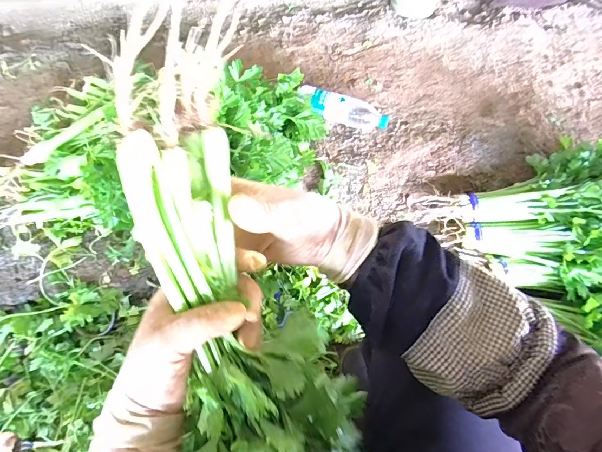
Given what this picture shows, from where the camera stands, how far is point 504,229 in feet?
2.635

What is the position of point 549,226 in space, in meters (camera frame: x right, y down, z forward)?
(0.526, 0.001, 0.783)

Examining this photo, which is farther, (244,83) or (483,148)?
(483,148)

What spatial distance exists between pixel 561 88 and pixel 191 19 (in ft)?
3.607

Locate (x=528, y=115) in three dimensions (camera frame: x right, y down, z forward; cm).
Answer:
(59.4, -28.9, 96.4)

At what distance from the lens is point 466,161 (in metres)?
0.879

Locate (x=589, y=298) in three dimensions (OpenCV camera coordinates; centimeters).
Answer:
(58.0, 14.6, 74.2)

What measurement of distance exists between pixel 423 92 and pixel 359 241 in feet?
2.751

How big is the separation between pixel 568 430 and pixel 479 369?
0.195 ft

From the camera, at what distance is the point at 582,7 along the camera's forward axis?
46.90 inches

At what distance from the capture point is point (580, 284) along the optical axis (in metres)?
0.752

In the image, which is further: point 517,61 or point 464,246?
point 517,61

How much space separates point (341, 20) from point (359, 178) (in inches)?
23.28

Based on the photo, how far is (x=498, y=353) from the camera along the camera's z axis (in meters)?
0.274

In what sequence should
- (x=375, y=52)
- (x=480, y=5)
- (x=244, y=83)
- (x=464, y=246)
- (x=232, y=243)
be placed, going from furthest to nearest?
1. (x=480, y=5)
2. (x=375, y=52)
3. (x=464, y=246)
4. (x=244, y=83)
5. (x=232, y=243)

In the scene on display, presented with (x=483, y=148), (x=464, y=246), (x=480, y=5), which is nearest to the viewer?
(x=464, y=246)

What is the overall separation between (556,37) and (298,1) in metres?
0.813

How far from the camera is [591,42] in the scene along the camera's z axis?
1165 mm

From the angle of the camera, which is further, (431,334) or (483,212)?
(483,212)

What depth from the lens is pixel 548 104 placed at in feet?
3.270

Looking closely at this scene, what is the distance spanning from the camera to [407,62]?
105.3 cm

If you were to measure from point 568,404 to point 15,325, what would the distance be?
0.861 m

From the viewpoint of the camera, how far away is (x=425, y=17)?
3.791ft
